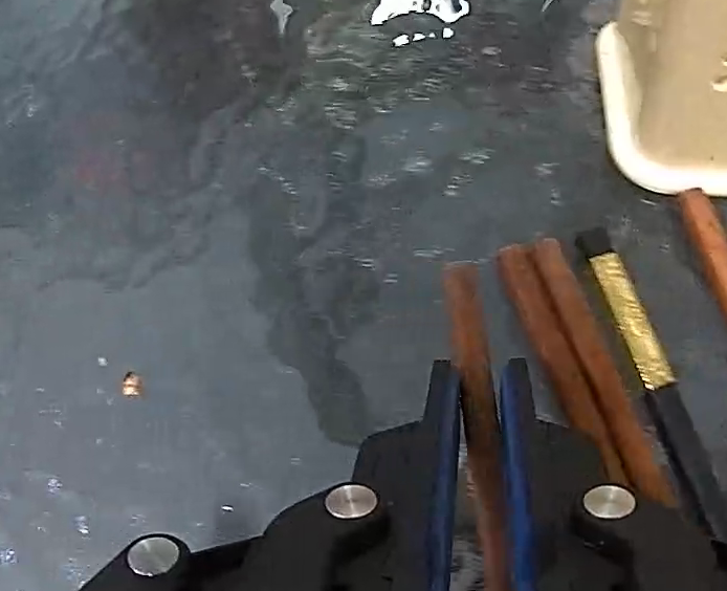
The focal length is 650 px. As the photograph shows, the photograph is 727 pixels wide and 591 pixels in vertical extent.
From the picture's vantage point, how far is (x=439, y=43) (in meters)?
0.179

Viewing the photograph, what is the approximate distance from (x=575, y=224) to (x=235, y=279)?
0.271 ft

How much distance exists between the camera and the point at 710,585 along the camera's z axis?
5.9cm

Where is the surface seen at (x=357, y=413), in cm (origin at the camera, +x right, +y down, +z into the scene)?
(-0.2, 2.5, 13.5)

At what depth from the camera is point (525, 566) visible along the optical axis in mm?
73

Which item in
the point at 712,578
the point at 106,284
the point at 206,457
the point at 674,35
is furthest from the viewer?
the point at 106,284

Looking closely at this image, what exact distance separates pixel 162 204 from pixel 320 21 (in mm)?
77

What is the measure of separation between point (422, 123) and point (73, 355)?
109 millimetres

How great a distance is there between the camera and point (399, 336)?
14.2 cm

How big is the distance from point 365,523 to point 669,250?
0.104m

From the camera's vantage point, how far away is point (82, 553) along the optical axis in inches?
5.01

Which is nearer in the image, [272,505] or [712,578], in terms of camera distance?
[712,578]

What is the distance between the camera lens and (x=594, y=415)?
4.81 inches

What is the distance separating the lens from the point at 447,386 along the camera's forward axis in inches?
4.33

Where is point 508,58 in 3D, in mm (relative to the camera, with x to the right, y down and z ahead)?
(41, -69, 174)

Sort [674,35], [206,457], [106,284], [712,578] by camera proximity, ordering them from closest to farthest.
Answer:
[712,578] → [674,35] → [206,457] → [106,284]

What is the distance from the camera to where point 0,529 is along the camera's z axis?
5.15 inches

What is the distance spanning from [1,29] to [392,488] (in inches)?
9.17

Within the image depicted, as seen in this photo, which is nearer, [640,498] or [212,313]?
[640,498]

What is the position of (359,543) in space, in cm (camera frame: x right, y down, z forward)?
(-0.1, 3.1, 7.7)

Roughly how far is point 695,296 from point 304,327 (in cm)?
9.0

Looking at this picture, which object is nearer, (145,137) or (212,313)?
(212,313)

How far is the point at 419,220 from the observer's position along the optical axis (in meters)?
0.153
